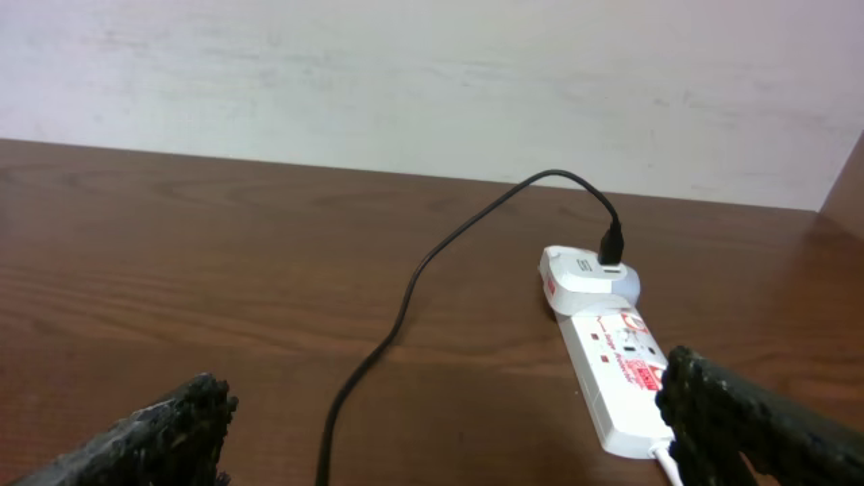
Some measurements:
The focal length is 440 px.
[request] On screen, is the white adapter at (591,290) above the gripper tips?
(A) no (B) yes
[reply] (B)
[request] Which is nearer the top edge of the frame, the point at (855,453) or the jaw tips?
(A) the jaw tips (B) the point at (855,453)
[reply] (A)
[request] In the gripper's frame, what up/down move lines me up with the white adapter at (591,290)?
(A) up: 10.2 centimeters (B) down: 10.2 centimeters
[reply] (B)
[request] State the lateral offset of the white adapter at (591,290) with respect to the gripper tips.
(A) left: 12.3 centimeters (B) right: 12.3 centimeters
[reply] (B)
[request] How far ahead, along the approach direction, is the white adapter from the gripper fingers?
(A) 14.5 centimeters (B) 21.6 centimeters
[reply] (B)
